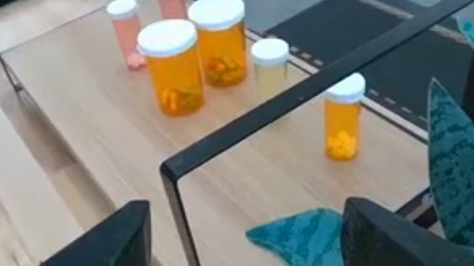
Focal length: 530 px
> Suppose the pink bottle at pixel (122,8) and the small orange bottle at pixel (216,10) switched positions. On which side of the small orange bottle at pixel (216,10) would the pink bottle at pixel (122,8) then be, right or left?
right
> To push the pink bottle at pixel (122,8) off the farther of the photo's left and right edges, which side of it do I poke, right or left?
left
